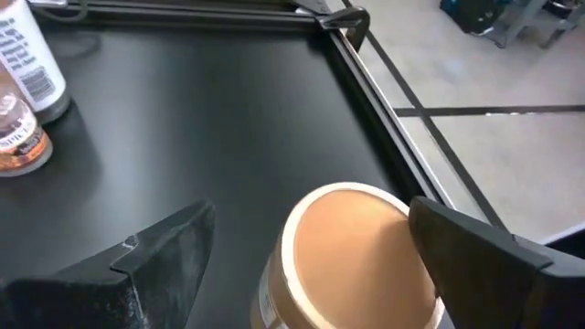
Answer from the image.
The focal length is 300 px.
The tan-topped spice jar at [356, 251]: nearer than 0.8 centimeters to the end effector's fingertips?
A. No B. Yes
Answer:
A. No
